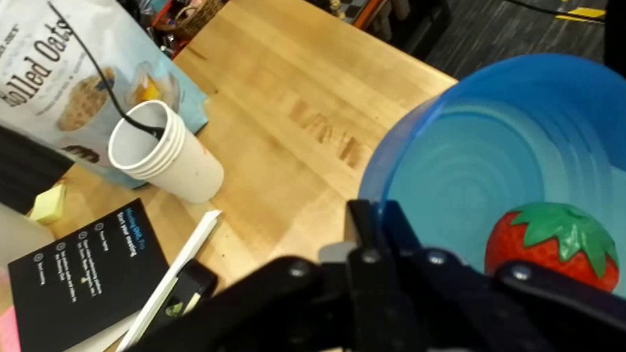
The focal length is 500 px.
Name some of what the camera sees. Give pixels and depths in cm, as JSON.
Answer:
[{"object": "red toy strawberry", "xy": [552, 244], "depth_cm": 16.7}, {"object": "translucent blue bowl", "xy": [566, 106], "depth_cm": 19.0}, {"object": "black card", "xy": [88, 282], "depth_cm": 59.1}]

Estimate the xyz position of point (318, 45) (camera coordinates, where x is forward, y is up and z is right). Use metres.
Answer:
(0.606, 0.157, 0.006)

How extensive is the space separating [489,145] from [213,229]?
15.76 inches

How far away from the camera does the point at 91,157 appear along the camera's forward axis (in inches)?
22.97

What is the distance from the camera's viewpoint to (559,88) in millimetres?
186

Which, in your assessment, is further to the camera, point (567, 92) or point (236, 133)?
point (236, 133)

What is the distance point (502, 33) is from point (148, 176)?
1523 mm

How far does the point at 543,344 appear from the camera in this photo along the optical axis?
0.09m

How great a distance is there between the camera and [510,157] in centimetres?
20.2

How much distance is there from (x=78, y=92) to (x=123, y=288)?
225mm

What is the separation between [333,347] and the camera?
12.7 centimetres

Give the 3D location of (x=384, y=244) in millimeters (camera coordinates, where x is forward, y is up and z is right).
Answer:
(138, -19, 19)

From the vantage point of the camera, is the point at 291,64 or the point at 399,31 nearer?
the point at 291,64

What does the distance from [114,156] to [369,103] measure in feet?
0.89

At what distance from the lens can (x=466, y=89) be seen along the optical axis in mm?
182

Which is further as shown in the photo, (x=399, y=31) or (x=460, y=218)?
(x=399, y=31)

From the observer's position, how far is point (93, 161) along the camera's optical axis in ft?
1.94

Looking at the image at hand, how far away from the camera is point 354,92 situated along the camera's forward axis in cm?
54.6
